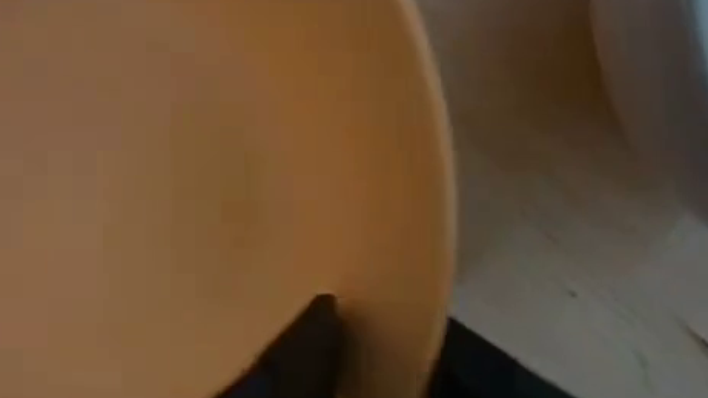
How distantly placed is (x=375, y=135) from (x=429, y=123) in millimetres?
18

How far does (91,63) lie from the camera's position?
130 millimetres

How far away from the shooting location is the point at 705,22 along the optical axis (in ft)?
0.249

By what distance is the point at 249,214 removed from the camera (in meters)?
0.134

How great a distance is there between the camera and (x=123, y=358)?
0.135m

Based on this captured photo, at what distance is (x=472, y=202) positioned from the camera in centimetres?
14.7

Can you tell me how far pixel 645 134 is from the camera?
0.102 meters

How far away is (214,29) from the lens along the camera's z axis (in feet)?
0.412

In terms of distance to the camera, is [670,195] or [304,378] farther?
[670,195]

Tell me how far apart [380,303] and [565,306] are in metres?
0.082

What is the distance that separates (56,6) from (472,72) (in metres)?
0.111

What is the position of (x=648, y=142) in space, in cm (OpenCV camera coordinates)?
(5.8, -1.1, 10.3)

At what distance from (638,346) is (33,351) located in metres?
0.181

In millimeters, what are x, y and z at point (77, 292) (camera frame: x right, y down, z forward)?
(-80, 27, 137)

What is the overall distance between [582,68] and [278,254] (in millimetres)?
98

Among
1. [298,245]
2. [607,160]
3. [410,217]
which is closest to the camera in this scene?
[410,217]

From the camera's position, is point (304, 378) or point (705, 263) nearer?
point (304, 378)

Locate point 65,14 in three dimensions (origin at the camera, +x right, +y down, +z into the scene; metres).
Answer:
(-0.075, -0.048, 0.128)

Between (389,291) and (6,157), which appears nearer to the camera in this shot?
(389,291)

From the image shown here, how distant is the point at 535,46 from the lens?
0.143 metres

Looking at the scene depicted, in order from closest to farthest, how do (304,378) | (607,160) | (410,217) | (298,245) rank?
(304,378) → (410,217) → (298,245) → (607,160)

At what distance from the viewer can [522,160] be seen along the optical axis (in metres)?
0.147
